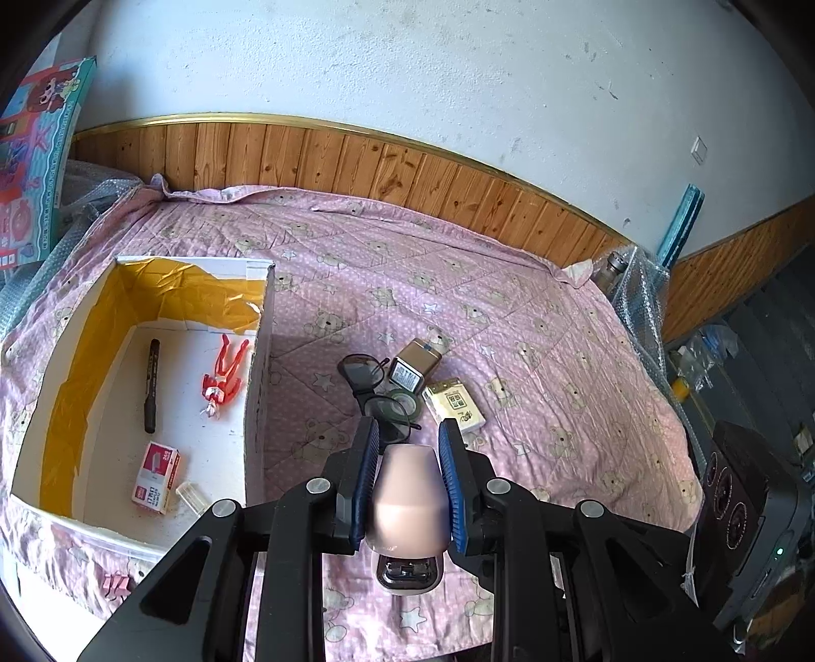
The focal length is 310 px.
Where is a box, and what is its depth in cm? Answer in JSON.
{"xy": [414, 364], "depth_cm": 38.9}
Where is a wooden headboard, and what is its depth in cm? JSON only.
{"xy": [213, 150], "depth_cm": 52.2}
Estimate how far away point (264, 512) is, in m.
0.071
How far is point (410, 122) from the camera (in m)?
0.574
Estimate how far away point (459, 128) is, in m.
0.592
